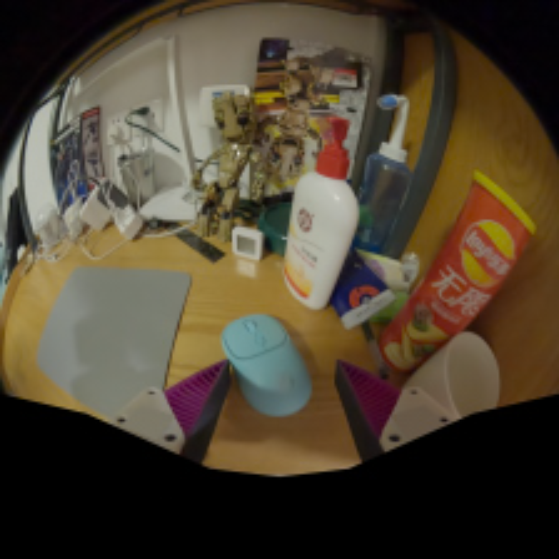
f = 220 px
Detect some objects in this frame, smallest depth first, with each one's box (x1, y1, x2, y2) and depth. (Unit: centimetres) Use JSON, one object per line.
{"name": "white pump bottle", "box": [284, 117, 359, 309], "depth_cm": 17.4}
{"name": "light blue computer mouse", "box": [222, 314, 312, 417], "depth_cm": 17.5}
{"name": "blue transparent bottle", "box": [352, 95, 412, 255], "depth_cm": 23.9}
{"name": "blue box", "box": [329, 250, 397, 329], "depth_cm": 24.5}
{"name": "gold robot figurine", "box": [192, 92, 267, 242], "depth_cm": 24.9}
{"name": "white power adapter", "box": [112, 205, 142, 240], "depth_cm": 29.7}
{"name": "dark green bowl", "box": [257, 202, 292, 257], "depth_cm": 33.1}
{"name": "gold robot figurine", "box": [260, 57, 322, 182], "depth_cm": 34.1}

